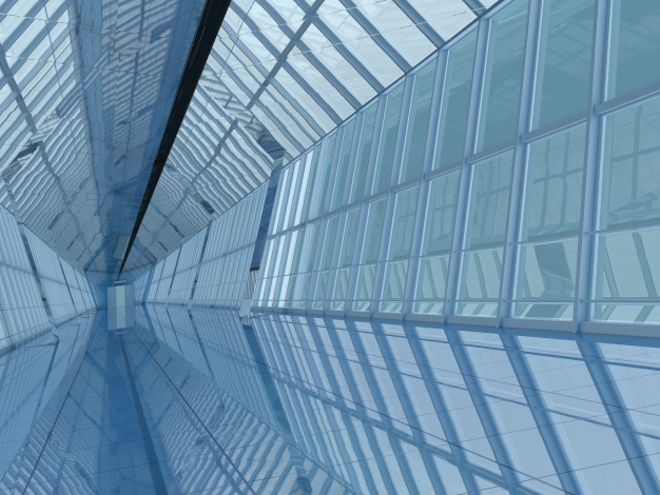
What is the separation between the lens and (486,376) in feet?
23.7

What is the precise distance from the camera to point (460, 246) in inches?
538

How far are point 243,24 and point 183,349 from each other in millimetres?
6782

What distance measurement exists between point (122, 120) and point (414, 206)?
18080 millimetres

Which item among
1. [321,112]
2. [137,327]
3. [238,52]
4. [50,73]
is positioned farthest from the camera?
[137,327]

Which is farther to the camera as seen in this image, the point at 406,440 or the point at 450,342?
the point at 450,342

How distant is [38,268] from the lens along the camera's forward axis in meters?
45.0

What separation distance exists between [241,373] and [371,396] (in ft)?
10.7

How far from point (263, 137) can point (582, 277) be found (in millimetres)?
12565

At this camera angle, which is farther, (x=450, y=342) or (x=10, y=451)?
(x=450, y=342)

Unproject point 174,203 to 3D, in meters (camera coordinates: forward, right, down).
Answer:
(32.73, -5.44, -1.58)

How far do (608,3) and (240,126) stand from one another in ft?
32.0

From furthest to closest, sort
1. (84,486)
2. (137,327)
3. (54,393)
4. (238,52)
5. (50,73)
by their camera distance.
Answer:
1. (137,327)
2. (50,73)
3. (238,52)
4. (54,393)
5. (84,486)

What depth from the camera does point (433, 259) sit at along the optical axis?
103 ft

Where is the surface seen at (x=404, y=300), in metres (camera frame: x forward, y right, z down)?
(15.49, 1.22, 0.80)

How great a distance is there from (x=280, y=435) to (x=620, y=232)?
111 feet

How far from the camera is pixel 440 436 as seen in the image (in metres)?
5.11

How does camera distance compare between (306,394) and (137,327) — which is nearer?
(306,394)

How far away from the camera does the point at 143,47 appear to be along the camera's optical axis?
10.7 metres

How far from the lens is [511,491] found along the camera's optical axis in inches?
150

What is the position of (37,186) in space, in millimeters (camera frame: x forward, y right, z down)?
(26779, -8358, -1778)

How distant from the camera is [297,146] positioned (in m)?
25.9

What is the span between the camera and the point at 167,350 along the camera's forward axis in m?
15.6
